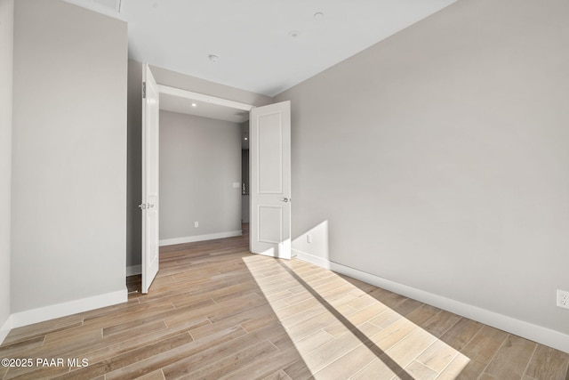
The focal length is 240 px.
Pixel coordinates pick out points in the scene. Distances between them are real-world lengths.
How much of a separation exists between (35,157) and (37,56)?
2.89 feet

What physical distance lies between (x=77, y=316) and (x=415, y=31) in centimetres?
420

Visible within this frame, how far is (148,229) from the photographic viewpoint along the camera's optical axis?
8.77 feet

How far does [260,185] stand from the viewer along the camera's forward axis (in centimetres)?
414

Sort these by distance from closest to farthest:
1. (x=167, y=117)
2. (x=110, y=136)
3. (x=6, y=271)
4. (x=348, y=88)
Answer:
1. (x=6, y=271)
2. (x=110, y=136)
3. (x=348, y=88)
4. (x=167, y=117)

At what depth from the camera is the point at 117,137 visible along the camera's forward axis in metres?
2.43

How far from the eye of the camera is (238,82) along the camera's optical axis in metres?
3.92

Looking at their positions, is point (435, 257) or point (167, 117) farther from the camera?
point (167, 117)

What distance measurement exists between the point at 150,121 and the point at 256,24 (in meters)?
1.57

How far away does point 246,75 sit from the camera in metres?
3.66

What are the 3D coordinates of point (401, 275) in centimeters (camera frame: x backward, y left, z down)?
(-261, -125, 92)

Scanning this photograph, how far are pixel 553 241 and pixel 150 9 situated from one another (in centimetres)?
387

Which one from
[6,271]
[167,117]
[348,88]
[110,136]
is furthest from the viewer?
[167,117]

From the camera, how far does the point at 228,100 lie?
4027 mm

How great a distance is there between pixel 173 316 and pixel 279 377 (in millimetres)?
1186

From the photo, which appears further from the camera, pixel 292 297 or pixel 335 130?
pixel 335 130

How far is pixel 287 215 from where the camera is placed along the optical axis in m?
3.82

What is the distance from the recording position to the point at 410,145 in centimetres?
254

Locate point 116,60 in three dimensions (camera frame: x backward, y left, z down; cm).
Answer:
(-243, 168, -129)

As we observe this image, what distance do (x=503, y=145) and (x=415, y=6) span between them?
149 cm

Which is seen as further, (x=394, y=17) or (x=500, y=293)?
(x=394, y=17)

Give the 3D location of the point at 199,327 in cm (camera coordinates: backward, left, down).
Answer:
(-198, 69, 111)

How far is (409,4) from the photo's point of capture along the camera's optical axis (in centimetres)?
225
